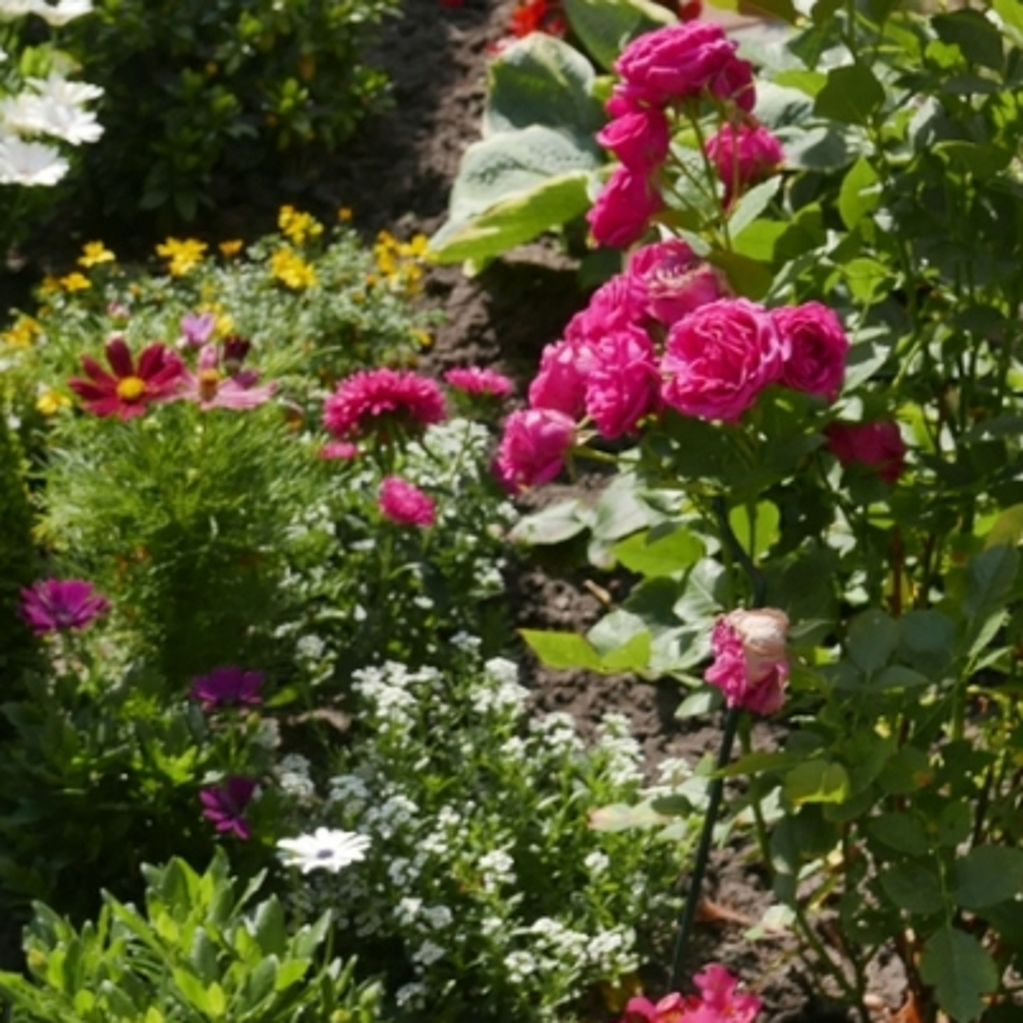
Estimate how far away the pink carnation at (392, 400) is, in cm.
348.6
